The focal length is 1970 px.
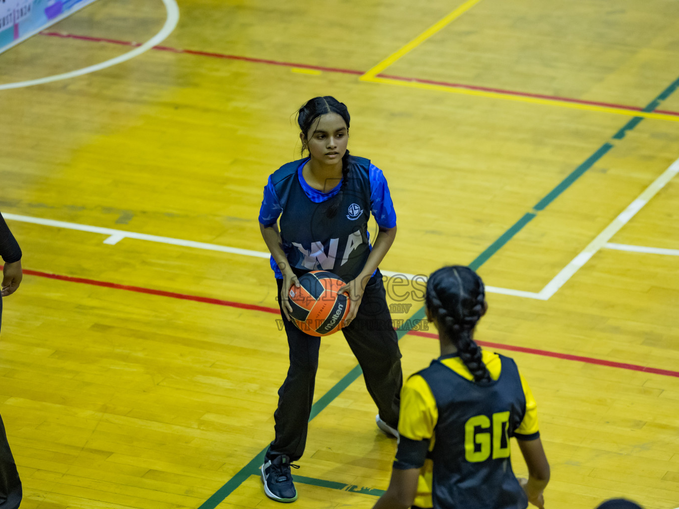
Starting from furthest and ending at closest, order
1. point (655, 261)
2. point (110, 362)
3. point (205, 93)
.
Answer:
point (205, 93) → point (655, 261) → point (110, 362)

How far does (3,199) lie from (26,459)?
642cm

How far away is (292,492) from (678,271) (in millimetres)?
5423

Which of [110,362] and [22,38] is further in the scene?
[22,38]

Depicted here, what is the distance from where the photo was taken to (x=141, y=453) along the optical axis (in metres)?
10.3

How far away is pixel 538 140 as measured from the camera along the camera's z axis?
61.1 ft

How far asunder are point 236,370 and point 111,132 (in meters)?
7.45

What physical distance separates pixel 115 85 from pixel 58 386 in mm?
10043

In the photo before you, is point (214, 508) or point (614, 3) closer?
point (214, 508)

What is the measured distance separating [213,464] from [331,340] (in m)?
2.52

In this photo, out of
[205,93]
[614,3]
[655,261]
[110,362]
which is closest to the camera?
[110,362]

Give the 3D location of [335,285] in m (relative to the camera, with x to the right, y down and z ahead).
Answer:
(-0.02, 0.14, 8.88)

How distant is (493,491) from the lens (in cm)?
613

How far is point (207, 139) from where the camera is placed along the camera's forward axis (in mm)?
18602

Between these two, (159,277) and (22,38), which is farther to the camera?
(22,38)

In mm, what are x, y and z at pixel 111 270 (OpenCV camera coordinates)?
(-1641, 113, 14183)

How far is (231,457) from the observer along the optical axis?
33.7 ft

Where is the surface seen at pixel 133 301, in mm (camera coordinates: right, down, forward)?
(-1395, 321, 13337)

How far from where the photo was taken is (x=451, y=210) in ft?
52.6

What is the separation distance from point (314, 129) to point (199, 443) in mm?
2641

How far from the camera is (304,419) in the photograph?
368 inches

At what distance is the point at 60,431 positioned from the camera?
10.6m

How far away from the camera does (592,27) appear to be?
24.8m
